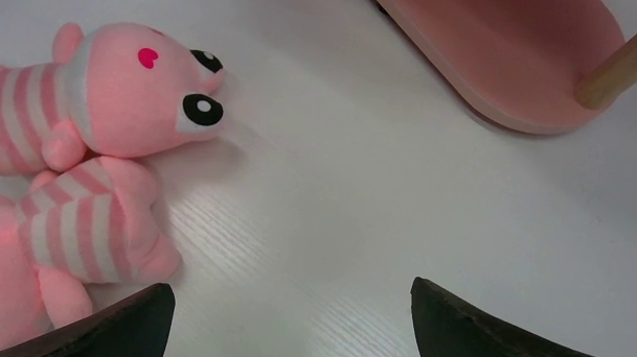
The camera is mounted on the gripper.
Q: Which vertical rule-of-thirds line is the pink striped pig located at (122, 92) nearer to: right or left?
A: left
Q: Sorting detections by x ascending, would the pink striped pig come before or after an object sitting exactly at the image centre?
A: before
